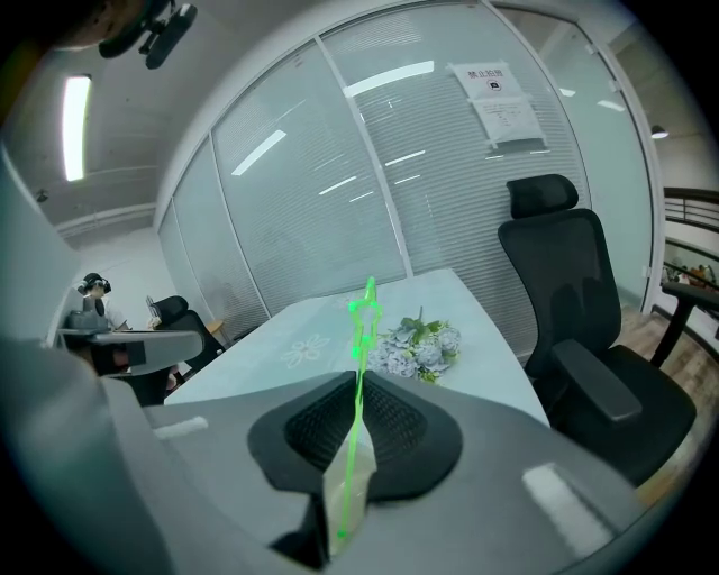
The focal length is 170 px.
distance camera to point (238, 289):
136 centimetres
point (489, 257) distance from lens:
70 centimetres
depth at point (408, 212):
76 centimetres
viewer distance to point (440, 349):
24 centimetres
